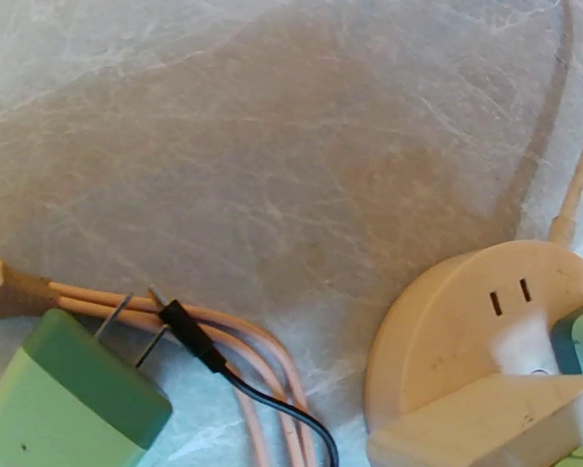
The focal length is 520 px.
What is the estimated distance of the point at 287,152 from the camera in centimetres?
17.1

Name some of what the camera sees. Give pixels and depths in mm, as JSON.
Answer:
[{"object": "socket", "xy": [462, 298], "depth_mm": 148}, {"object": "loose green charger", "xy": [67, 409], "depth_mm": 112}, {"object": "white charger block", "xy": [502, 446], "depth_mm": 90}]

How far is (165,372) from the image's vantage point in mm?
145

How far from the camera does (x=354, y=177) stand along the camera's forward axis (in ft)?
0.58

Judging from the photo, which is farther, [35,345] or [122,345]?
[122,345]

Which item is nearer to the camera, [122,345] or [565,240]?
[122,345]

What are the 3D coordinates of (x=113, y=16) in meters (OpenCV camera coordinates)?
(-0.064, -0.075, 0.160)

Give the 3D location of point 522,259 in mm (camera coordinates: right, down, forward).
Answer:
(73, 8, 155)

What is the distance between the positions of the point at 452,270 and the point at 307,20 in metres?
0.11

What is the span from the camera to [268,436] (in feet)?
0.50

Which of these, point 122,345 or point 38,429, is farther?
point 122,345

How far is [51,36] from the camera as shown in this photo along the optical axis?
152mm

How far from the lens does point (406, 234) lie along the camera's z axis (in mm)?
180

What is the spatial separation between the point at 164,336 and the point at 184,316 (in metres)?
0.01

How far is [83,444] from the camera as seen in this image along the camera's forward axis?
4.37 inches

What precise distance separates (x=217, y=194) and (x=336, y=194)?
0.04 meters

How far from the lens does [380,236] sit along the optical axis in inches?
6.93
